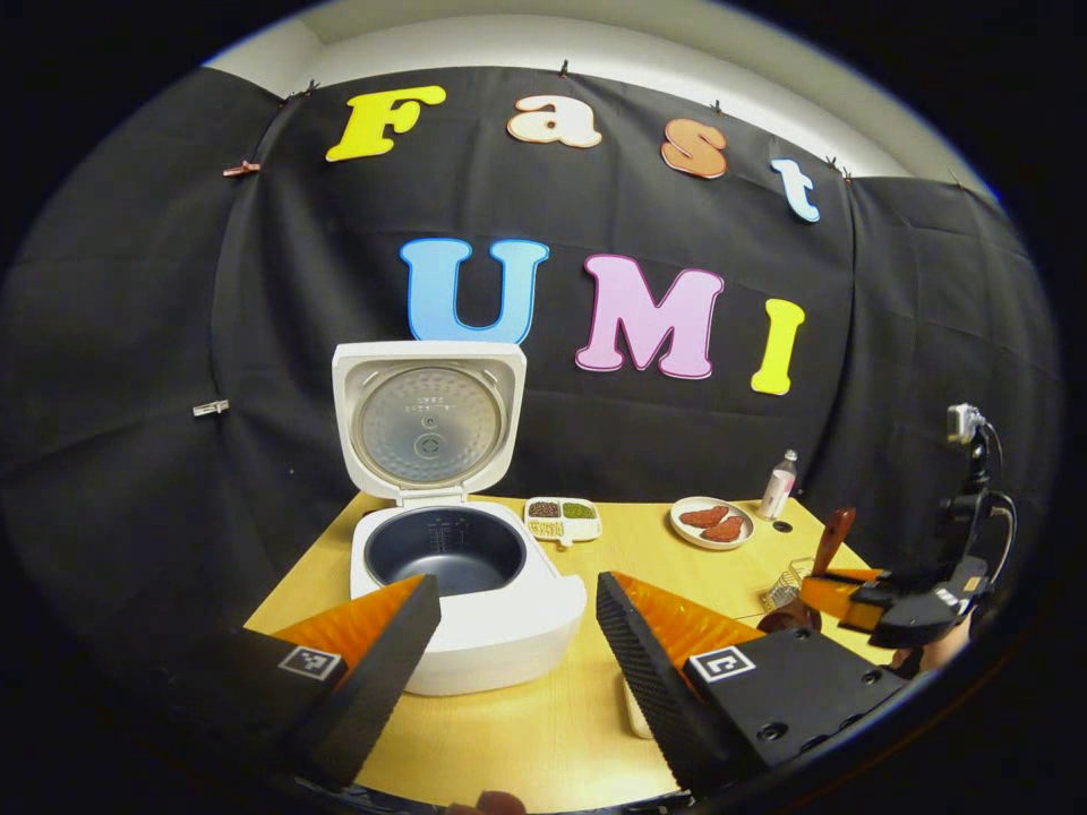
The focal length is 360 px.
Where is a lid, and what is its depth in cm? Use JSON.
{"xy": [428, 392], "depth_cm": 43.1}
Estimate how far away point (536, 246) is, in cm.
70.3
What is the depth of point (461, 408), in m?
0.457
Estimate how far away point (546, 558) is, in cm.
39.5
